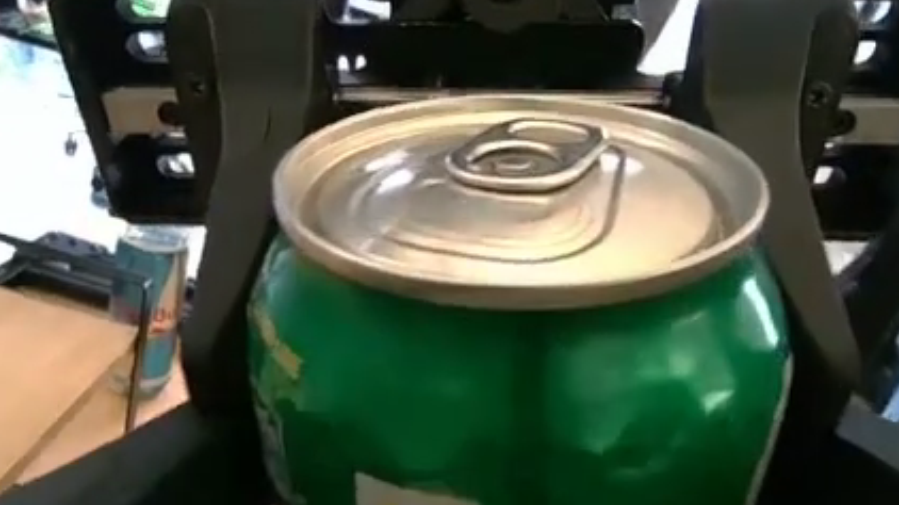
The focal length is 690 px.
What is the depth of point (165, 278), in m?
0.51
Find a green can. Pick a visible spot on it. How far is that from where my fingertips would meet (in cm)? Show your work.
Where the fingertips would meet: at (502, 387), depth ≈ 11.0 cm
Green can: at (520, 365), depth ≈ 6.5 cm
Ahead = object depth - fingertip depth = 6.5 - 11.0 = -4.5 cm
Right of the fingertips ≈ -0.2 cm
Down from the fingertips ≈ -1.0 cm
Total distance = sqrt(ahead^2 + right^2 + down^2) = sqrt((-4.5)^2 + (-0.2)^2 + (-1.0)^2) = 4.6 cm
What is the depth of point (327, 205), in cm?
8.0
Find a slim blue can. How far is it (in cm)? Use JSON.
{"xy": [150, 248], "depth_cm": 50.3}
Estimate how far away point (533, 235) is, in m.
0.07
